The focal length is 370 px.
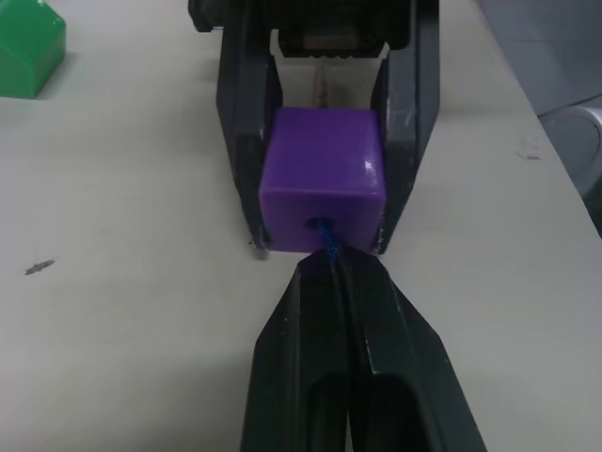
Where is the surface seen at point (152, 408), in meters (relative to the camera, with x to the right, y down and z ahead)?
(-0.036, 0.045, 0.091)

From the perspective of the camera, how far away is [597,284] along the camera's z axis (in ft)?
0.35

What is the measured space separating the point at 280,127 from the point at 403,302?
53 mm

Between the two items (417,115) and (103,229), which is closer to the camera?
(417,115)

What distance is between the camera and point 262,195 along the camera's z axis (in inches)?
3.45

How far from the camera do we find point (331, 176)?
0.09 meters

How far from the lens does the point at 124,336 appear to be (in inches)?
3.95

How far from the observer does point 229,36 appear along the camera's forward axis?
3.92 inches

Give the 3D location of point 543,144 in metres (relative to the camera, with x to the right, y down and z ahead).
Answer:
(0.090, -0.030, 0.136)

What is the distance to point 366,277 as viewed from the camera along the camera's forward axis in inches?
2.99

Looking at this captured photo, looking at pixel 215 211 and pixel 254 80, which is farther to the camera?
pixel 215 211

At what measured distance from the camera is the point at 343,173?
0.09 meters

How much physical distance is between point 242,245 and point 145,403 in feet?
0.16

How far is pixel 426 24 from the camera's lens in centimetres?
9.5

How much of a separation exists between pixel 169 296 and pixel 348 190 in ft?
0.20

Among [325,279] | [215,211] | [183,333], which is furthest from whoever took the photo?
[215,211]

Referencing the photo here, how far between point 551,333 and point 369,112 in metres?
0.08

